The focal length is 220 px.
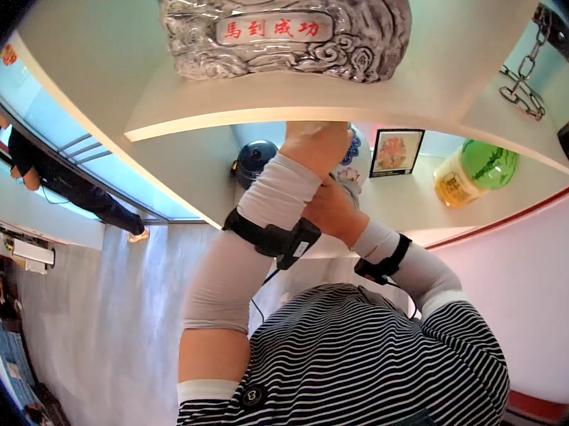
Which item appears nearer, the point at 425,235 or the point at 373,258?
the point at 373,258

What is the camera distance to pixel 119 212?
1.210 m

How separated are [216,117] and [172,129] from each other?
0.154 ft

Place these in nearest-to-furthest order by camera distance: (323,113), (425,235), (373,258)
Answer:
(323,113) → (373,258) → (425,235)

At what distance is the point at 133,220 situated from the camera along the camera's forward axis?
1343mm

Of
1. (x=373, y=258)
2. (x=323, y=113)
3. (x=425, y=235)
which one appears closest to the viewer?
(x=323, y=113)

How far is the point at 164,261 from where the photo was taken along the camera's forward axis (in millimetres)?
1375

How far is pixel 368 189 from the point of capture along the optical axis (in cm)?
56.4

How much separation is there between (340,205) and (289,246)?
5.14 inches

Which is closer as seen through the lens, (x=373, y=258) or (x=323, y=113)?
(x=323, y=113)

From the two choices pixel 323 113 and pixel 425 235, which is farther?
pixel 425 235

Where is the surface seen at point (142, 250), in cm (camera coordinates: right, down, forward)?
(-115.5, 29.7, 149.1)

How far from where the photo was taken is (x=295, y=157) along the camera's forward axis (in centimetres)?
23.0

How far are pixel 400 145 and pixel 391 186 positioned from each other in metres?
0.123

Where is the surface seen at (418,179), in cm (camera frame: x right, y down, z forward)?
(39.4, -10.1, 55.4)

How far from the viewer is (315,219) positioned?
0.358m

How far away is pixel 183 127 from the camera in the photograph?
178mm

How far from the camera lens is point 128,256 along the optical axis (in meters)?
1.509

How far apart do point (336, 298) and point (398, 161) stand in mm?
395

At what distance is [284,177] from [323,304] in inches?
9.24

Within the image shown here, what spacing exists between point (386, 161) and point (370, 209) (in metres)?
0.140

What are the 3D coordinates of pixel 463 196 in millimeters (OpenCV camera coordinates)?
(474, -45, 437)

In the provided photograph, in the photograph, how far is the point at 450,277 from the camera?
27.4cm
